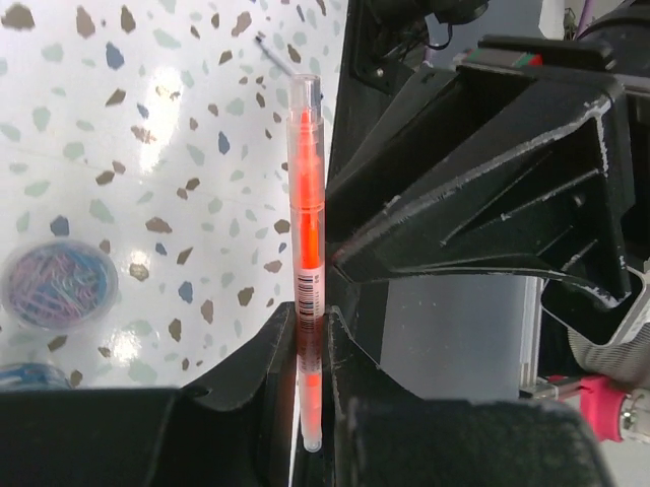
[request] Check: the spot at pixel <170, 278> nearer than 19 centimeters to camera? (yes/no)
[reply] No.
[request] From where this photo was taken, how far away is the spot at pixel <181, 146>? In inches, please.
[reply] 13 inches.
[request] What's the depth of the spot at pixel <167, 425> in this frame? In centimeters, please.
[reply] 4 centimeters.
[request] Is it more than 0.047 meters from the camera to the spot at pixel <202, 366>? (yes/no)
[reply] Yes.
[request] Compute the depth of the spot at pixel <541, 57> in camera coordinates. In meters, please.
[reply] 0.13 meters.
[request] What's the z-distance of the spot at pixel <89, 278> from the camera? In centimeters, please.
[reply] 25 centimeters.
